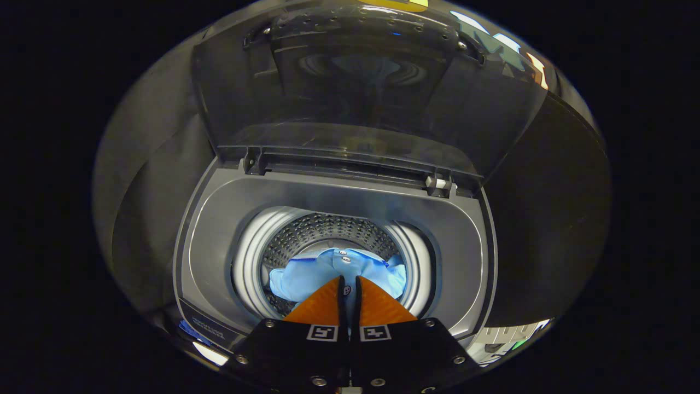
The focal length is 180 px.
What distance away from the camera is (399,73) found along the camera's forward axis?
9.7cm

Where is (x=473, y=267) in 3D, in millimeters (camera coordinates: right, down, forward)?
(136, 83, 158)

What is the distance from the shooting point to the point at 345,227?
23.2 centimetres

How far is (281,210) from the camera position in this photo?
8.69 inches

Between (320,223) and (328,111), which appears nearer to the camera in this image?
(328,111)

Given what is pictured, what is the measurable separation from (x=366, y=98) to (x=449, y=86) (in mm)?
73

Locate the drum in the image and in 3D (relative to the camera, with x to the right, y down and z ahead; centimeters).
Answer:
[327,232], at (-3.5, 4.2, 23.3)

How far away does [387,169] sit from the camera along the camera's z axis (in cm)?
19.2

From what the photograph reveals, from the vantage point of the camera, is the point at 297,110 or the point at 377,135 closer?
the point at 297,110

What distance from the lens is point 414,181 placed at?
19.9cm

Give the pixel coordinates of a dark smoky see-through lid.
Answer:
(360, 82)

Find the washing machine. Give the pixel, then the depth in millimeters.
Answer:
(219, 219), 177 millimeters

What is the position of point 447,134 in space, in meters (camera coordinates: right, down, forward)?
(0.090, -0.077, 0.144)

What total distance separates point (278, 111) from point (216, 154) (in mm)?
125

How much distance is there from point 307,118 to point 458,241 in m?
0.23

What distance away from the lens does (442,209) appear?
19.7cm

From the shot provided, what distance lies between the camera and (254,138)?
0.16 meters

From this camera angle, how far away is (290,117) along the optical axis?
0.467 feet

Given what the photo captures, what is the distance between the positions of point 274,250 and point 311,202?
9.2 centimetres

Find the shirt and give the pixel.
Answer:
(337,270)
